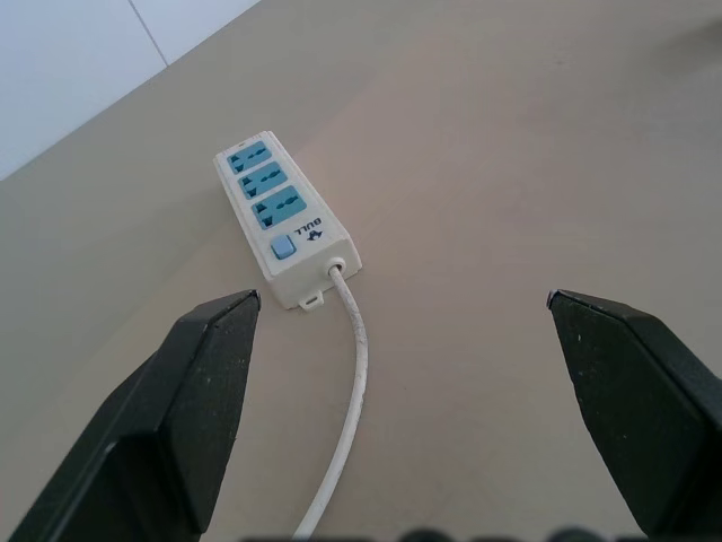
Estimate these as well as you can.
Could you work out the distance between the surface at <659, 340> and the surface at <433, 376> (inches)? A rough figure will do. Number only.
6

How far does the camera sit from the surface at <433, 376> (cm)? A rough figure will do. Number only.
23

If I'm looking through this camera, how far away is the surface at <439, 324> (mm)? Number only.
245

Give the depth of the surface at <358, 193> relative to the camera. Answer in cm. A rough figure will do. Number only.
34

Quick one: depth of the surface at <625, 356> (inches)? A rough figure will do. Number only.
3

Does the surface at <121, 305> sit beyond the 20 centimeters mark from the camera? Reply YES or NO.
YES

